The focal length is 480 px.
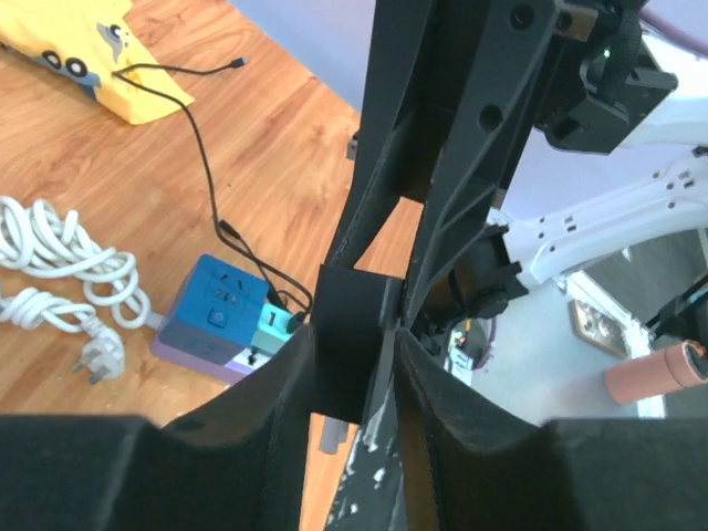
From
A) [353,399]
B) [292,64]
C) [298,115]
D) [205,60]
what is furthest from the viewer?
[292,64]

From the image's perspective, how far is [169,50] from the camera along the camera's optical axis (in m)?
0.57

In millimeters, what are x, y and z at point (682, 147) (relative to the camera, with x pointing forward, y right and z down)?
(678, 470, -169)

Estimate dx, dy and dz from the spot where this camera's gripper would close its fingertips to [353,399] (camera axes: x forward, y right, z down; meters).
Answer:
(0.002, 0.000, 0.023)

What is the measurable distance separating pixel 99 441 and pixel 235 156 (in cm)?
55.2

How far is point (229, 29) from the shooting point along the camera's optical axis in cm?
65.5

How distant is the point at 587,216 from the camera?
468 mm

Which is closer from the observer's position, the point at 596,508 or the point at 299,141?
the point at 596,508

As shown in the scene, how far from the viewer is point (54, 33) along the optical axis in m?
0.44

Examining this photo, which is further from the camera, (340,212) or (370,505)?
(340,212)

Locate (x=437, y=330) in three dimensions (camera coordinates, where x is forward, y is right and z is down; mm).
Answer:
(587, 103, 80)

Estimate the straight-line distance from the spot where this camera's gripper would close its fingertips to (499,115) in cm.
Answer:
8.9

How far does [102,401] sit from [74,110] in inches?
11.24

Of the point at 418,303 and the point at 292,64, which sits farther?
the point at 292,64

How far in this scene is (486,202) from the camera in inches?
8.07

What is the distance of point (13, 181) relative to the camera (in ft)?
1.31

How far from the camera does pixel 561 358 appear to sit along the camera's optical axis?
0.73 metres

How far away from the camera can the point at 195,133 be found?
0.54 m

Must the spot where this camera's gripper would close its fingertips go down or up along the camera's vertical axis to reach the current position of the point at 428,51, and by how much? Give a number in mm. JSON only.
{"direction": "up", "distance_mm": 101}

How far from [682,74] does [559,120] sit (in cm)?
10.5

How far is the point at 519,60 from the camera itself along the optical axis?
6.20 inches

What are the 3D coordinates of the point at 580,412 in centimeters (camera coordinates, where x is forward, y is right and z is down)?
(70.1, 33.6, 21.8)

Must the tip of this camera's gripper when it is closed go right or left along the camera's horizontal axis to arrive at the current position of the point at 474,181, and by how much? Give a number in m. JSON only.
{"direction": "right", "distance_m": 0.049}

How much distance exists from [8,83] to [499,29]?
18.47 inches

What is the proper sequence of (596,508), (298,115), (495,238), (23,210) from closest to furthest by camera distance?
1. (596,508)
2. (23,210)
3. (495,238)
4. (298,115)

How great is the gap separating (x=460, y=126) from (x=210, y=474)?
146mm
